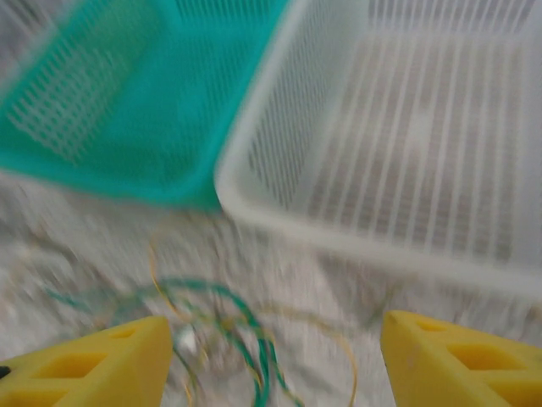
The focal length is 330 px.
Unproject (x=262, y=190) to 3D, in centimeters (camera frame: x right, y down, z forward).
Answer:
(-0.7, -1.1, 26.1)

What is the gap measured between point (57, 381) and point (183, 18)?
1.749 feet

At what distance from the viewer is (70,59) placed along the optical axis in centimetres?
37.7

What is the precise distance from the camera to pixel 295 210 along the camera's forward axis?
0.313m

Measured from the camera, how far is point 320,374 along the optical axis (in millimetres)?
257

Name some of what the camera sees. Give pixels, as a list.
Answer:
- cables (246, 326)

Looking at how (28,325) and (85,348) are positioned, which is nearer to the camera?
(85,348)

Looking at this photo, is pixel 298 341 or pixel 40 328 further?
pixel 40 328

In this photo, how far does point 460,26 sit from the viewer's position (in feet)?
1.200

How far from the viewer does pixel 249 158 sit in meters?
0.245

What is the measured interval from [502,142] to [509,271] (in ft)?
0.615

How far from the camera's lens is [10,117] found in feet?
1.090

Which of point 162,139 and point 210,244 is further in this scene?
point 162,139

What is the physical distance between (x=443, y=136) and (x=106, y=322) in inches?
14.64

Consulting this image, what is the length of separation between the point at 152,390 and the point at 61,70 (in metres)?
0.405

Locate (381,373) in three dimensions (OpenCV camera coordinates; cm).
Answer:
(8.3, 12.9, 24.9)

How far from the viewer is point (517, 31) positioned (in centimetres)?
35.0

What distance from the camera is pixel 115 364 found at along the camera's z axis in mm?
66
